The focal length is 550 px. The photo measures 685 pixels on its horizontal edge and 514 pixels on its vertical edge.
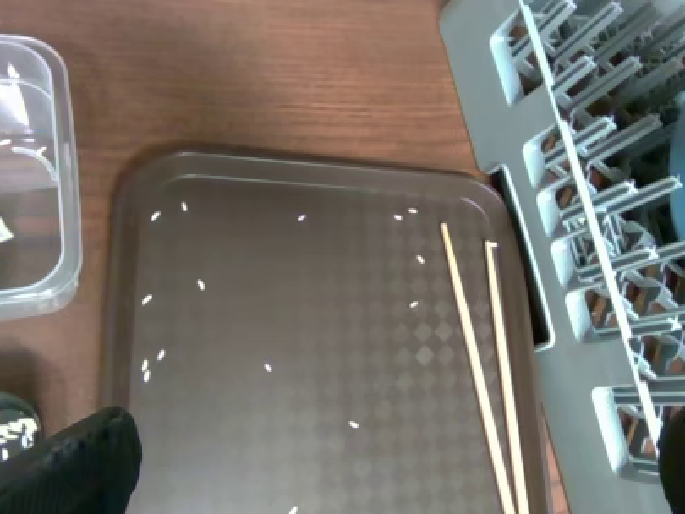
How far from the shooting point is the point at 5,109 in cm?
33.3

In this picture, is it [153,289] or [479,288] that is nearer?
[153,289]

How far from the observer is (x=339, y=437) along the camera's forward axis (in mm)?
372

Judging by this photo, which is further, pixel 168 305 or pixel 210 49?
pixel 210 49

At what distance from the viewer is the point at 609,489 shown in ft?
1.22

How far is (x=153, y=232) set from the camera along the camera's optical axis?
0.37m

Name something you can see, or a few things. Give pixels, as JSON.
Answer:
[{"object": "clear tub", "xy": [53, 142]}, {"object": "dishwasher rack", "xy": [569, 93]}]

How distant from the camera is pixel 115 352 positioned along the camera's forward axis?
346 mm

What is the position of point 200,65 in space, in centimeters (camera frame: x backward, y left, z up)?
(-41.3, 10.3, 14.1)

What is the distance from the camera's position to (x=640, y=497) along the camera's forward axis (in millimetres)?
348

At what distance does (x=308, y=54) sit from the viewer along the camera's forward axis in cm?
44.2

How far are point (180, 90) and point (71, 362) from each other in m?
0.20

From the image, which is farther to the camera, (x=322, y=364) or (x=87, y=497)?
(x=322, y=364)

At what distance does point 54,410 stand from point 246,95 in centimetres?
24.2

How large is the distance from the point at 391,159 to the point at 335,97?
67mm

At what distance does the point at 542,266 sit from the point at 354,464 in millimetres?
198

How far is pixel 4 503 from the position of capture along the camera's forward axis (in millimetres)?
69

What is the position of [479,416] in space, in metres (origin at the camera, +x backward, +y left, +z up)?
(-0.405, -0.103, -0.120)
